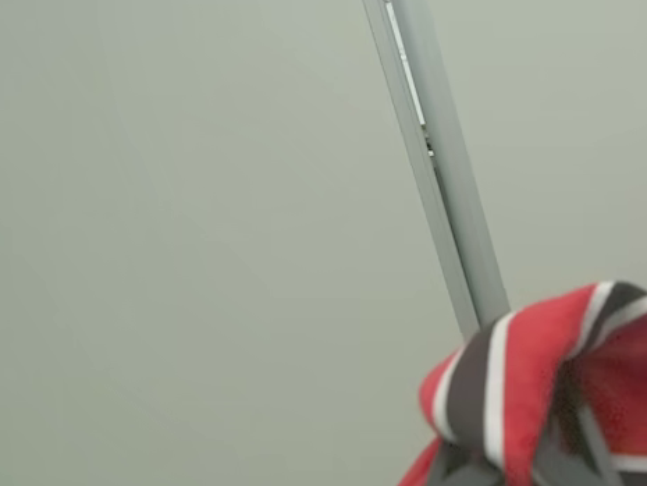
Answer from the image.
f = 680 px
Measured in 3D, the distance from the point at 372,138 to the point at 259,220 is 6.0 in.
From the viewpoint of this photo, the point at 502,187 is 31.9 in away.
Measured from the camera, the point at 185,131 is 27.4 in away.
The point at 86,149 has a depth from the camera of 26.1 in.
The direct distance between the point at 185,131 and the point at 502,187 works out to 13.7 in.
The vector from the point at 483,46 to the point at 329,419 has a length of 18.2 in.
